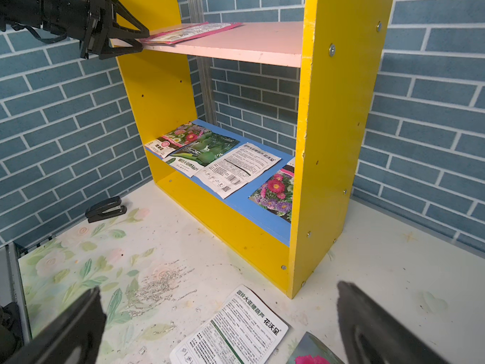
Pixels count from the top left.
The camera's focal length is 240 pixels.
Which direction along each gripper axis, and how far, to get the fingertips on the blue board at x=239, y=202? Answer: The gripper should go 4.6 cm to the right, 19.1 cm down and 31.5 cm forward.
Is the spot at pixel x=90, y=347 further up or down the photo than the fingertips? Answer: In the photo, the spot at pixel x=90, y=347 appears further down.
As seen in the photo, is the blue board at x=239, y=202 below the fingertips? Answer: No.
